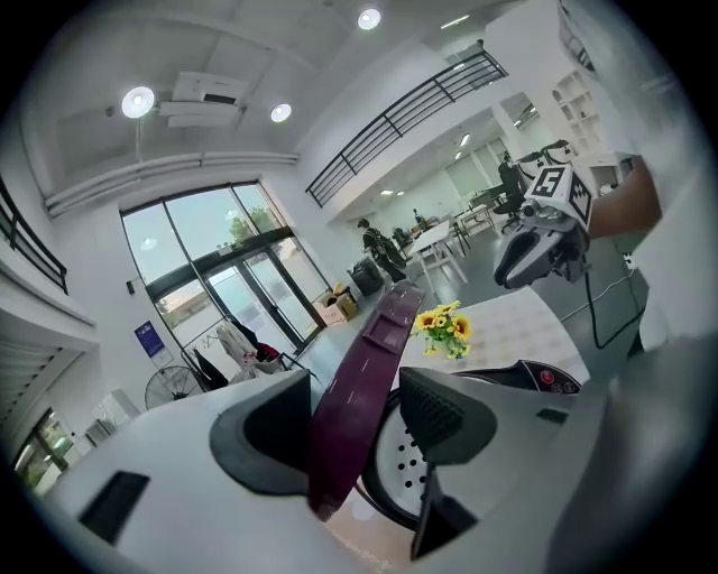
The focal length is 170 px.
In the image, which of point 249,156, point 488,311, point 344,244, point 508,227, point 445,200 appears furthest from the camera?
point 445,200

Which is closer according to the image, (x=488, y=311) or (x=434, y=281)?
(x=488, y=311)

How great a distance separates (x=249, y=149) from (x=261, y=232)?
248.2 centimetres

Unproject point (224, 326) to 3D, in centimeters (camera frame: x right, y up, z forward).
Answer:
(-199.4, -60.7, 220.5)

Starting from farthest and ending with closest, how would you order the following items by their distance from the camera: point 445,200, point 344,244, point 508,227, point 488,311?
1. point 445,200
2. point 344,244
3. point 508,227
4. point 488,311

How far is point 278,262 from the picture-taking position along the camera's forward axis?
3829mm

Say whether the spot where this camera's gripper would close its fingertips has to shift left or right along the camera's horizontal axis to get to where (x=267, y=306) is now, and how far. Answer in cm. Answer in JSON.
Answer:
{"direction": "left", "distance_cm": 182.1}

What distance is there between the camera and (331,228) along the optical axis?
518.8 cm

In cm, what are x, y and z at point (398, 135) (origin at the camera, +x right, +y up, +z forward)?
(106.4, 367.8, 319.0)

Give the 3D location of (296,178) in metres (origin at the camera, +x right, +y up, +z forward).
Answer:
(-1.854, 3.498, 4.739)

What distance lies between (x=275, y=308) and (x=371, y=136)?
4807mm

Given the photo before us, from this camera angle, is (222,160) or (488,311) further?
(222,160)

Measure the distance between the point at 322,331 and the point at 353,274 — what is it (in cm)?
165.2

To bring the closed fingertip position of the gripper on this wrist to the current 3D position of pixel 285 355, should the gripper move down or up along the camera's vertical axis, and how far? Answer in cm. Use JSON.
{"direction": "down", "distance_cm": 91.8}

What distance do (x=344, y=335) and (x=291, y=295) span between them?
5.320 ft

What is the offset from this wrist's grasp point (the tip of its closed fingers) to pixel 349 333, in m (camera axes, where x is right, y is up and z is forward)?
(-0.107, -0.830, 3.065)

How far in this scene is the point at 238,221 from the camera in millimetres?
3384

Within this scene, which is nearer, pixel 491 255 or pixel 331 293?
pixel 491 255

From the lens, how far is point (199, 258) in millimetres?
2490

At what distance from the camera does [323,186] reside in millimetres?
4672

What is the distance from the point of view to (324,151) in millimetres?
4100

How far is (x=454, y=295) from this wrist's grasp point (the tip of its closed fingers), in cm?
239.2

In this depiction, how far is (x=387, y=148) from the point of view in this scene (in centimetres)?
346.6

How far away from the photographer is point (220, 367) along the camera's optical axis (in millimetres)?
2158

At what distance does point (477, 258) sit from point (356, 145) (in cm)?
404.4

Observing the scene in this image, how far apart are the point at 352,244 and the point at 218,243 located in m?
3.991

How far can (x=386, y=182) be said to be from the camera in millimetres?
4445
